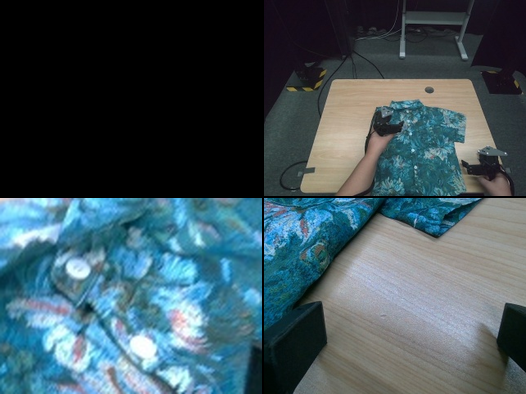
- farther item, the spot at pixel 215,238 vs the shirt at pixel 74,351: the spot at pixel 215,238
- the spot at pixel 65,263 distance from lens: 8.1 inches
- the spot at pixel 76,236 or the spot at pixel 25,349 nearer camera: the spot at pixel 25,349
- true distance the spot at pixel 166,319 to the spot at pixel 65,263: 2.3 inches
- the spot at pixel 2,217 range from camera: 9.0 inches
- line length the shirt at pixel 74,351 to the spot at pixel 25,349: 0.9 inches
